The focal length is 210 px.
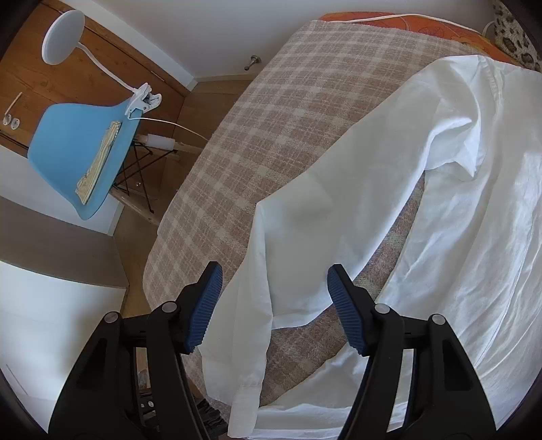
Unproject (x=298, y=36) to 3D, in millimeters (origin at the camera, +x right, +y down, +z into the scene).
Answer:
(44, -290, 250)

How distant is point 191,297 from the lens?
80 mm

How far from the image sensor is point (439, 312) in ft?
0.30

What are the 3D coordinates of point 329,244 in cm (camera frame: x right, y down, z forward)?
(3.9, 2.1, 13.9)

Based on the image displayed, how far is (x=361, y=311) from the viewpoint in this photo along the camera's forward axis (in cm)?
7.3

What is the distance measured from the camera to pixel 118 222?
1.35 m

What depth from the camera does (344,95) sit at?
0.594 feet

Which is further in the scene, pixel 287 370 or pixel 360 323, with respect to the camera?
pixel 287 370

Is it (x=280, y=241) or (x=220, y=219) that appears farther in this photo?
(x=220, y=219)

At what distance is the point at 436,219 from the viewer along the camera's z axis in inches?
4.43

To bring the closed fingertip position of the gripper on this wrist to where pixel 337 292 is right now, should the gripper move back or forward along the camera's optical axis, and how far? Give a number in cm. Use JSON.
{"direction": "back", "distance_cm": 3.2}

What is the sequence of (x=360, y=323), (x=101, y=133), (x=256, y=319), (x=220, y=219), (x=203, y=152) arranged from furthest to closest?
(x=101, y=133), (x=203, y=152), (x=220, y=219), (x=256, y=319), (x=360, y=323)

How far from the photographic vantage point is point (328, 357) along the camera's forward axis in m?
0.13

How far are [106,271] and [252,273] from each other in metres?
1.41

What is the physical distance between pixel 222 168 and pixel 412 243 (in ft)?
0.69

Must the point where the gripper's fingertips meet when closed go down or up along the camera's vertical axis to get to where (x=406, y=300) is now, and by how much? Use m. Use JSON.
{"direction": "down", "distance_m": 0.020}

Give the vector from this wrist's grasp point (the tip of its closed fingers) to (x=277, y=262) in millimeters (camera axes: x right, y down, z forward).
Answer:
(3, -1, 26)

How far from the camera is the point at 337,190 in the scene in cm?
14.5

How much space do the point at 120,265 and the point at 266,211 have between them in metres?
1.50

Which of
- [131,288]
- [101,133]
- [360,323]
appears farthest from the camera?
[131,288]

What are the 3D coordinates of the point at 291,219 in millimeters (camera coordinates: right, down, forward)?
(15, 4, 158)

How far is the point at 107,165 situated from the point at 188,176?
1.371 feet

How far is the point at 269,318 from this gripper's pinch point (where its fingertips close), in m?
0.04

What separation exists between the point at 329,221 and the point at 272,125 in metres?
0.13

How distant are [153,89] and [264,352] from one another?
143.4 centimetres

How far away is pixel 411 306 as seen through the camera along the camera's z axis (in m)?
0.11
